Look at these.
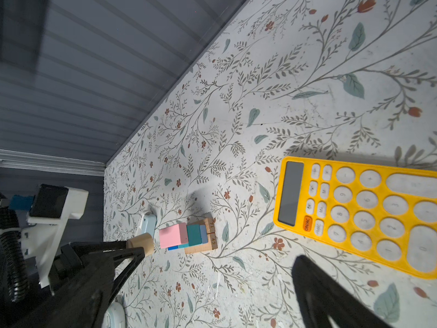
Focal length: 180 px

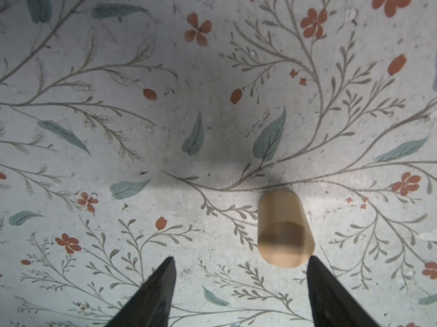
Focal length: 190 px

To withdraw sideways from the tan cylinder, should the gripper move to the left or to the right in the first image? right
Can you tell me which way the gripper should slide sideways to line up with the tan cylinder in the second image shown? right
